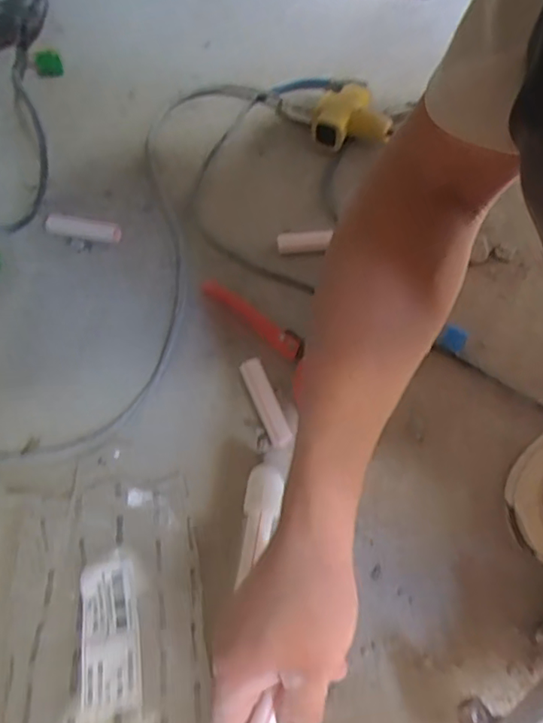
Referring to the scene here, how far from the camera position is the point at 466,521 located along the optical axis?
494 millimetres

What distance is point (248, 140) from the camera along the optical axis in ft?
2.333

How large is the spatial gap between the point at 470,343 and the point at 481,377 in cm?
3.5

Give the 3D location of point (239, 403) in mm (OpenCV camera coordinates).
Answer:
(-30, 40, 546)

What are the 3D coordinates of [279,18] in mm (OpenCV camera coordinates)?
(12, -521, 869)

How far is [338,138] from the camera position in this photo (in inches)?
26.47

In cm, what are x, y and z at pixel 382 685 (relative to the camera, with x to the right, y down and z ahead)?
(8.3, 24.4, 43.1)

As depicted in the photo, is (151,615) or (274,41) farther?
(274,41)

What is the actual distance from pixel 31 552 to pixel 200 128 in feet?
1.747

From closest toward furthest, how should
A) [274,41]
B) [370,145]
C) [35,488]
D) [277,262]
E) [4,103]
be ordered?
[35,488] → [277,262] → [370,145] → [4,103] → [274,41]

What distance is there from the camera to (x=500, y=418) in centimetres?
52.7

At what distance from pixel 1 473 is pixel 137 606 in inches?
7.21

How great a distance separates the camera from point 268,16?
2.823ft

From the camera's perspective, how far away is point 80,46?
806 millimetres

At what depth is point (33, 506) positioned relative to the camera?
0.478 meters

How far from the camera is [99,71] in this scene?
814 mm

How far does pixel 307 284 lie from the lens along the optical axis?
0.587 m

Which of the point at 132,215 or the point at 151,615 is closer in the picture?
the point at 151,615

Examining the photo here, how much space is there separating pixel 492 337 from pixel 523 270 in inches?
3.88

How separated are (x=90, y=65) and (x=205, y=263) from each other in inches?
15.95

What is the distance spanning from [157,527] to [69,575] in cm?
7.6

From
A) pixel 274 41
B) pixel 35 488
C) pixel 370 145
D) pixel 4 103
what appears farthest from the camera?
pixel 274 41

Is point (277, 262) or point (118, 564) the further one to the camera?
point (277, 262)
